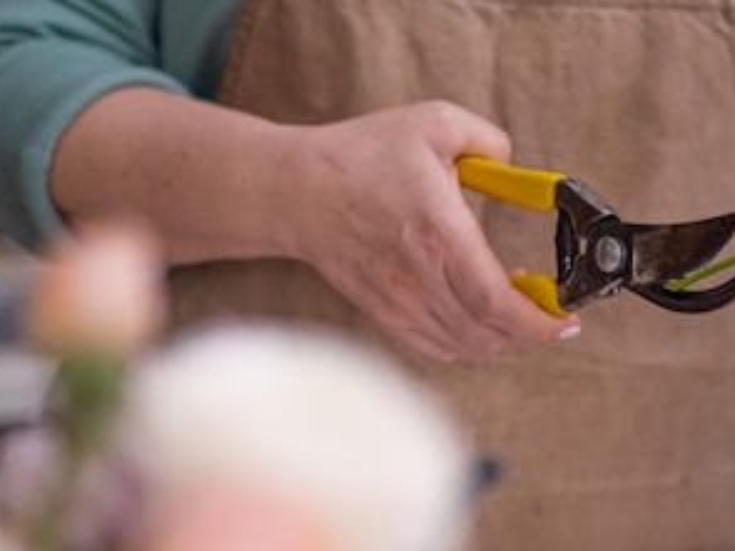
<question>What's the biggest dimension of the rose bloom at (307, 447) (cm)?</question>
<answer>Roughly 10.4 cm.</answer>
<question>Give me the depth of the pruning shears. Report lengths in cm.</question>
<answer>Roughly 146.9 cm.</answer>
